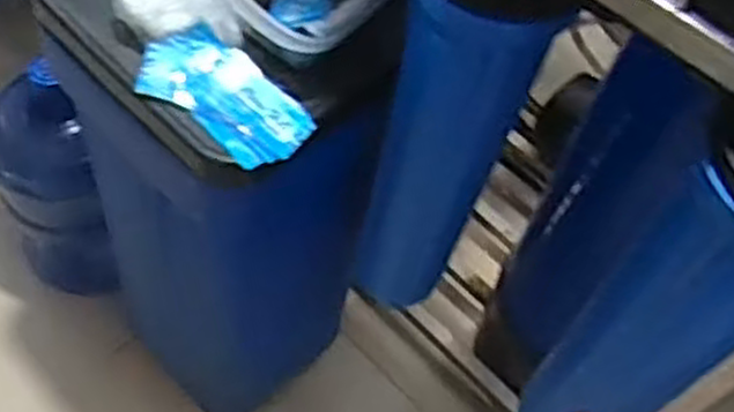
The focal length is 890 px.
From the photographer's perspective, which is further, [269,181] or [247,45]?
[269,181]

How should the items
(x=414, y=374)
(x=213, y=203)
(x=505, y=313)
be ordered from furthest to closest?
(x=414, y=374)
(x=505, y=313)
(x=213, y=203)

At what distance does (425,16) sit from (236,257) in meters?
0.474

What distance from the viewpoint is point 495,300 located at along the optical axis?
1.489 metres

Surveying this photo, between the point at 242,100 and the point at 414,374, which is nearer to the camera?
the point at 242,100

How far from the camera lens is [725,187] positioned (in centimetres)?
59.5

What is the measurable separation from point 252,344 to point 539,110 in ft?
2.538

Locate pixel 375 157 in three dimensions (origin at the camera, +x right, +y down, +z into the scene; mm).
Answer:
(6, -50, 935)

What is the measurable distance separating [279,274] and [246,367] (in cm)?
24.5

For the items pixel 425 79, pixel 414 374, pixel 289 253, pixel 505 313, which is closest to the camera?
pixel 425 79

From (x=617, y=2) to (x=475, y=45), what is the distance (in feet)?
0.433

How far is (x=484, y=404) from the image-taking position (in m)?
1.563

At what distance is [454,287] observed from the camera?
5.402 feet

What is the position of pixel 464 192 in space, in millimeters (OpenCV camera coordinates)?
(91, -14, 899)

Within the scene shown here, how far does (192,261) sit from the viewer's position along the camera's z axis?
1046mm

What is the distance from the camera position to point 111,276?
4.773 ft

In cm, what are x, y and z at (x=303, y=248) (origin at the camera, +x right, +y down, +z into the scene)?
(-8.4, 5.5, 115.5)

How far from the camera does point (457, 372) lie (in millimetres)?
1572

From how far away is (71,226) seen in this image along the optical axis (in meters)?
1.403

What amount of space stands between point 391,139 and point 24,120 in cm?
69.3

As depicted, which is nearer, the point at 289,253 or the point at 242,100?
the point at 242,100

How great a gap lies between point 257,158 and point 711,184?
35.0cm

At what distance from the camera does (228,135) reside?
77.5 cm
